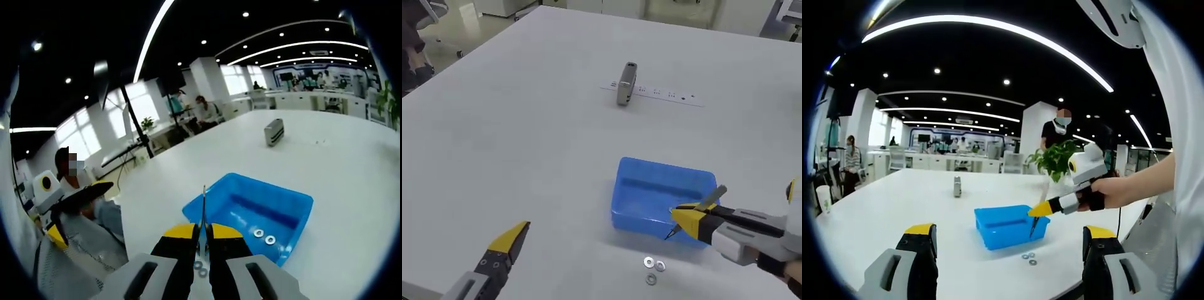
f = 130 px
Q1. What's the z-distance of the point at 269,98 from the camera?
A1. Roughly 2.34 metres from the viewpoint.

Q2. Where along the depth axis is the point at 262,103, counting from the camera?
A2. It's roughly 2.48 metres from the lens.

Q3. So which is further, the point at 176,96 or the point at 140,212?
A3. I'd go with the point at 176,96.

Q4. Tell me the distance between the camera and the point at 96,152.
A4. Looks like 3.25 metres.

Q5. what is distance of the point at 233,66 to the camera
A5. Roughly 4.83 metres.

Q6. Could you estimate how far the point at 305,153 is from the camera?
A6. I'd say 0.29 metres.

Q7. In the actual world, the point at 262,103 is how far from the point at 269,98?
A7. Estimated: 0.20 metres.

